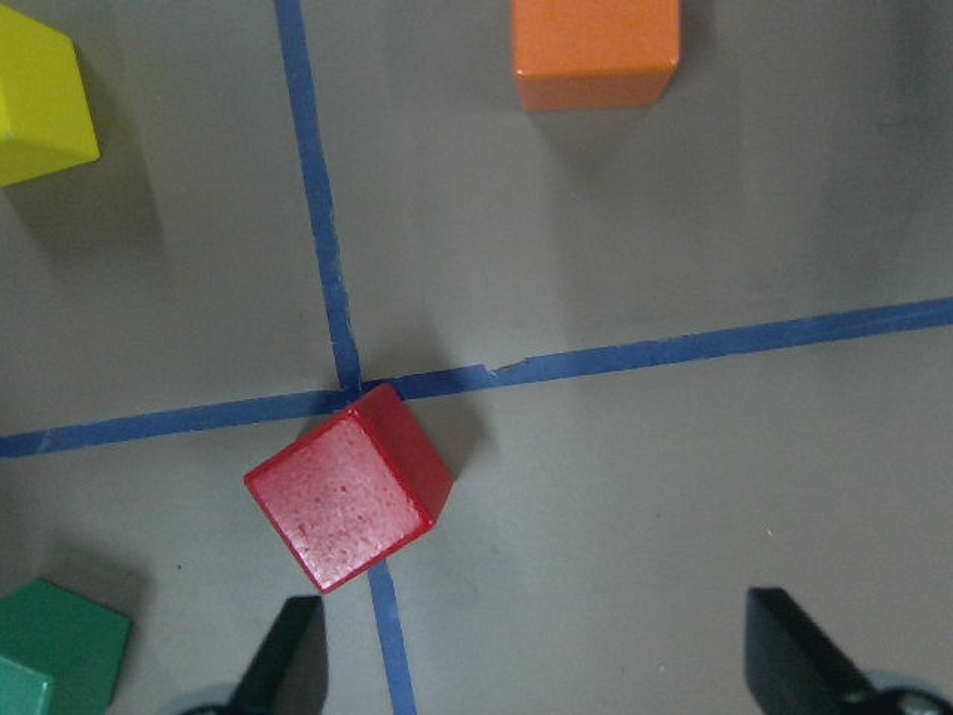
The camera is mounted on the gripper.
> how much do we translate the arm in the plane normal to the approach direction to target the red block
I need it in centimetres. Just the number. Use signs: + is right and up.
(-5.1, 0.7)
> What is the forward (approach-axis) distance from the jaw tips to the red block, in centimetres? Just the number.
7.2
